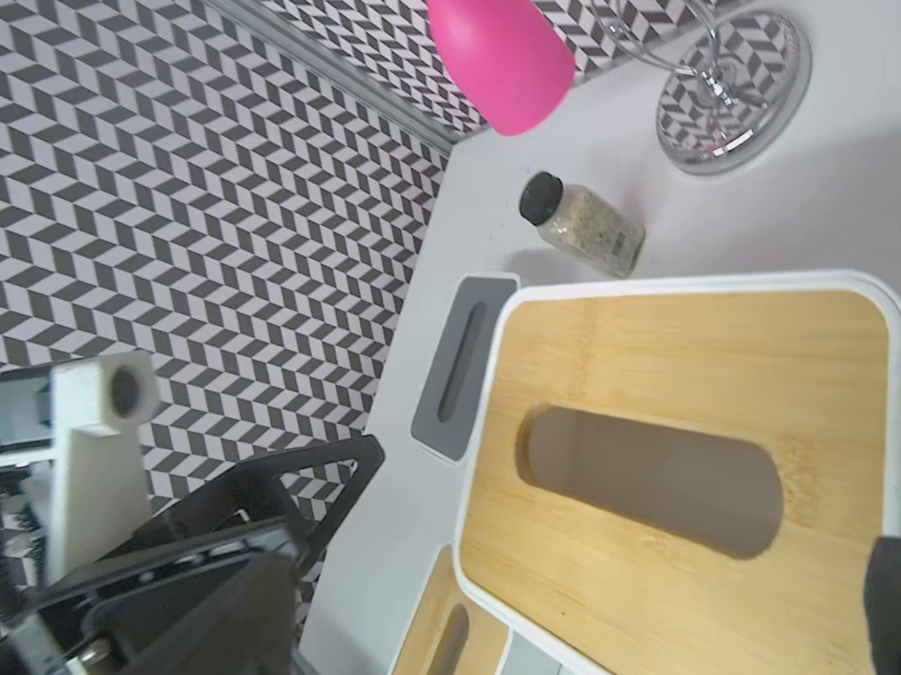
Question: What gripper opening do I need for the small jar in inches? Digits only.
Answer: 2.0

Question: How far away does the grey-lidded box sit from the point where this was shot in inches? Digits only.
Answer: 23.4

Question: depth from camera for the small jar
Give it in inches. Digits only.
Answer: 18.7

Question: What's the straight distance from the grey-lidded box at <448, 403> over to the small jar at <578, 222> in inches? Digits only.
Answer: 9.6

